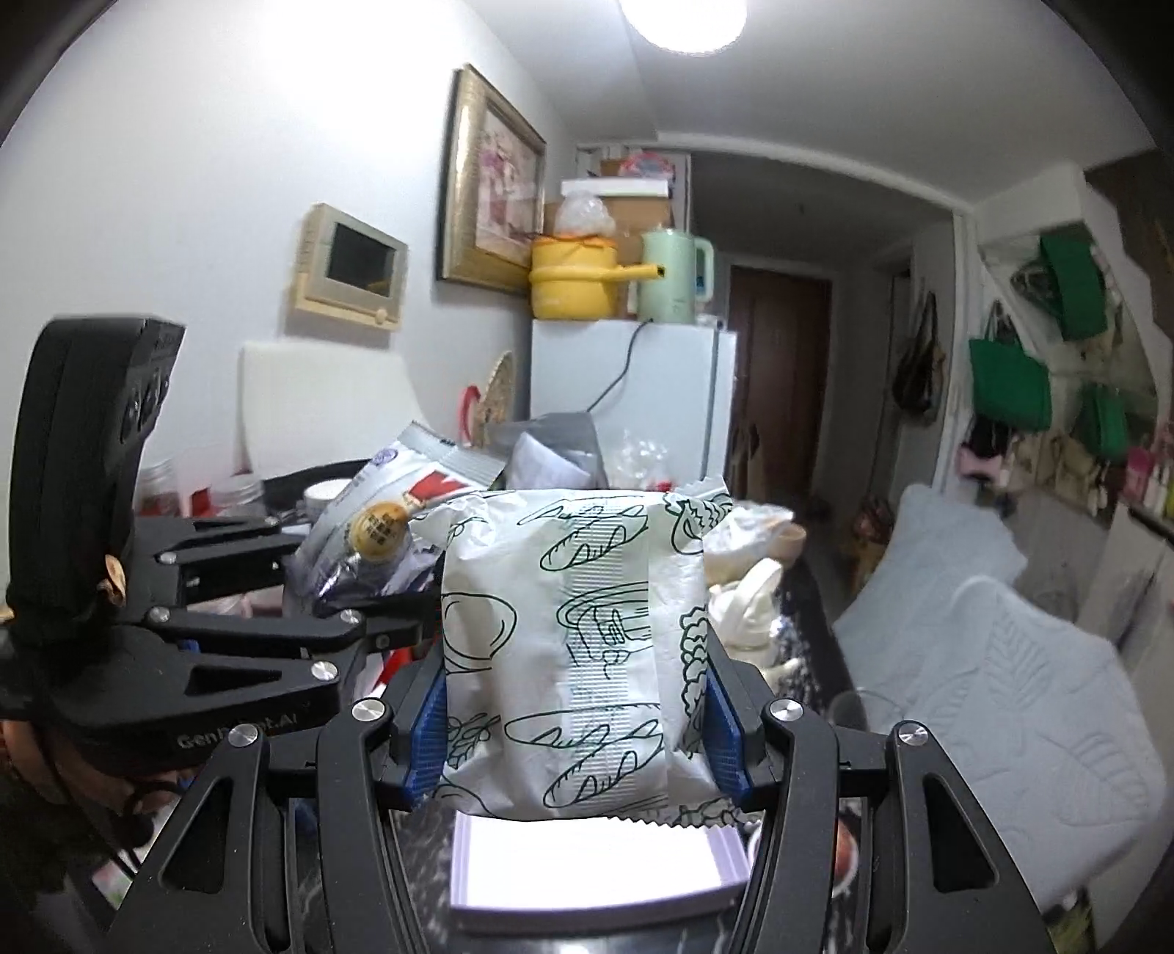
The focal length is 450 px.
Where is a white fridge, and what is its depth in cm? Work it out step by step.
Position in the image: (630, 396)
Edge pixels: (530, 399), (730, 410)
Size in pixels = sqrt((730 - 530)^2 + (410 - 399)^2) = 200 px
Real size: about 49.2 cm
Depth = focal length * real size / size in pixels = 450 * 49.2 / 200 = 110.7 cm
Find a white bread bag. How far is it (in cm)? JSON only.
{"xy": [580, 645], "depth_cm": 8.6}
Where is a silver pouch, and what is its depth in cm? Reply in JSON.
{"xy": [381, 528], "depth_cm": 13.2}
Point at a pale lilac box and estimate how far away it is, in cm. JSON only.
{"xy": [587, 862], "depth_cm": 29.0}
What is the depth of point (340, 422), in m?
0.559
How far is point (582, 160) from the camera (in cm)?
139.5
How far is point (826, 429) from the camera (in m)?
3.358
